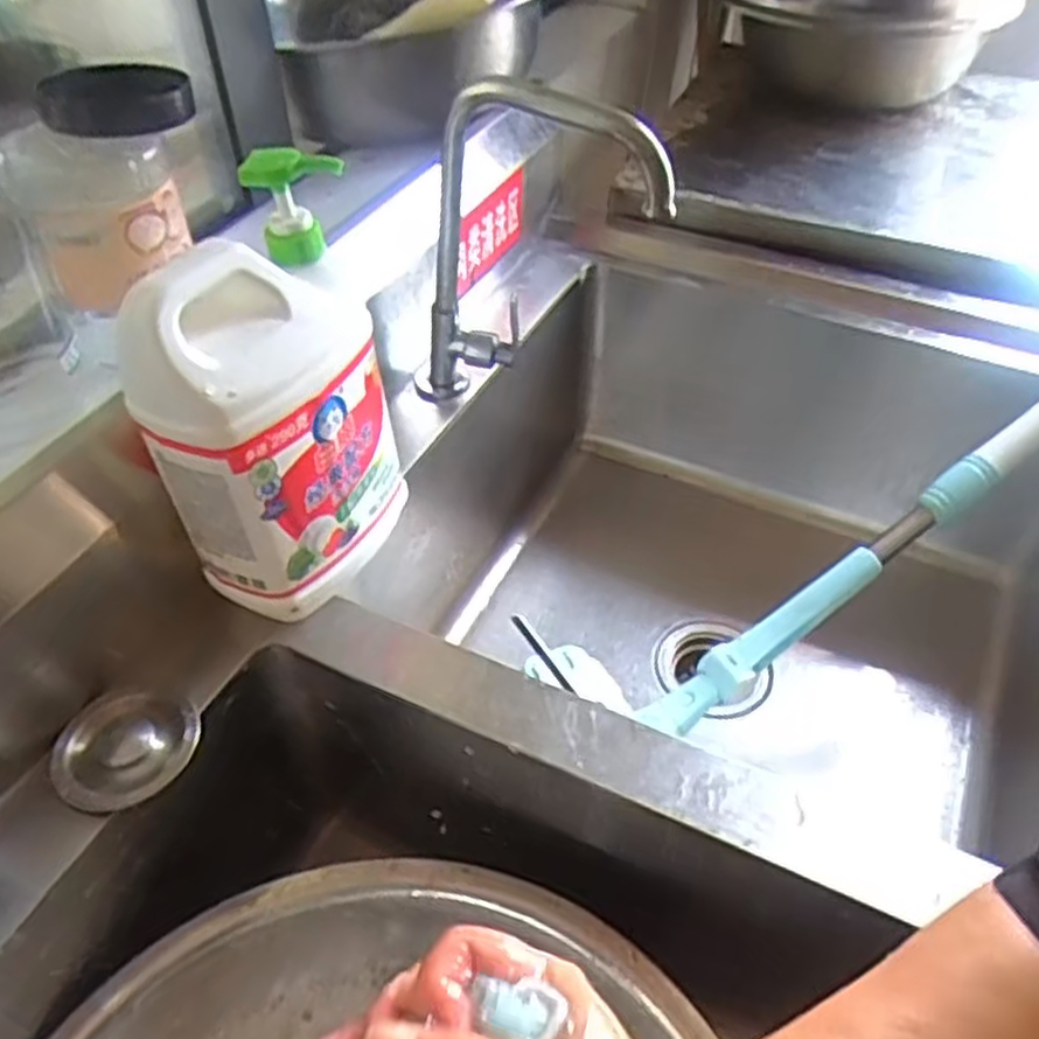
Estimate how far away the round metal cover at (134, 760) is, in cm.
52.8
